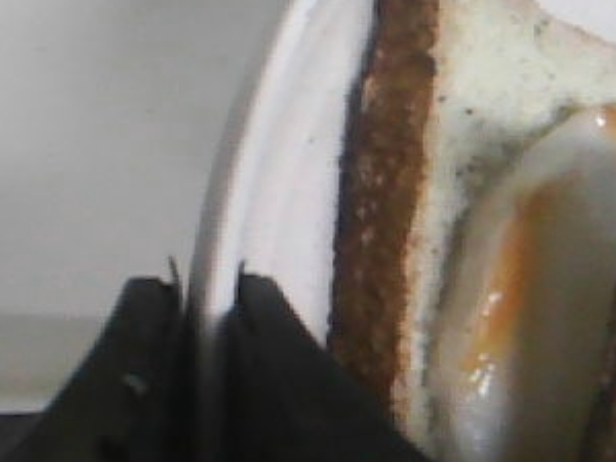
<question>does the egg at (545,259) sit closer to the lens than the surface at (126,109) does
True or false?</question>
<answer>True.</answer>
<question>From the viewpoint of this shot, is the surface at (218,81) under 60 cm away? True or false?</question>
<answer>True.</answer>
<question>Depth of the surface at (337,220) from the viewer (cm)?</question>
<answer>Approximately 15.5 cm.</answer>
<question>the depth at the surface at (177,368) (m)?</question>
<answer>The depth is 0.111 m.</answer>
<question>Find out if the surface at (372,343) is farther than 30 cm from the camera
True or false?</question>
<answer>False.</answer>
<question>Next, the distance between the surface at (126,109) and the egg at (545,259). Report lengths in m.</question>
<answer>About 0.136 m.</answer>
